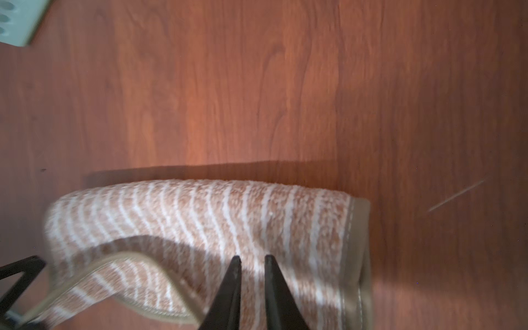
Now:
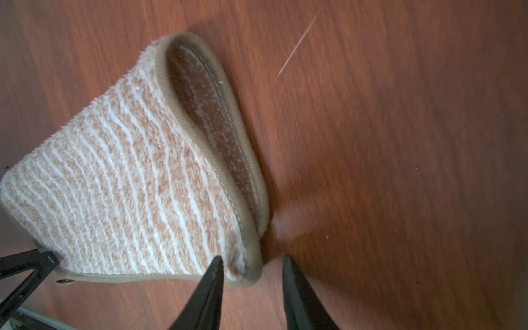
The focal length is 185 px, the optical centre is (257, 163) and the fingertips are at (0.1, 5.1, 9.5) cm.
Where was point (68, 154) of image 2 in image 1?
[153, 214]
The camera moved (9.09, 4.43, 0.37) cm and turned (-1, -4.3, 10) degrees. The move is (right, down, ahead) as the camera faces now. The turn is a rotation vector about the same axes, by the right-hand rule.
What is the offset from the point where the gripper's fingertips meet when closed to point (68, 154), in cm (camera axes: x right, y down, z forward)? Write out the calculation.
Same point in image 1: (153, 214)
Lens distortion: small
Corrected for the turn = (153, 214) rotated by (1, 4.3, -10) degrees = (181, 224)
Disparity in x = 181 − 68 = 113 px
Pixels from centre = 181 − 257 = -76 px
Depth = (focal length × move right − pixels from centre × move ahead) ÷ disparity = (185 × 9.09 − (-76) × 0.37) ÷ 113 = (1681.65 − (-28.12)) ÷ 113 = 1709.77 ÷ 113 = 15.1 cm
Right of the camera = (x − centre x) × depth ÷ focal length = (68 − 257) × 15.1 ÷ 185 = -15.4 cm
Down from the camera = (y − centre y) × depth ÷ focal length = (154 − 163) × 15.1 ÷ 185 = -0.7 cm
Offset = (right, down, depth) − fingertips = (-15.4, -0.7, 15.1) − (0.1, 5.1, 9.5) = (-15.5, -5.8, 5.6) cm
Would the fingertips close on that exact spot? no
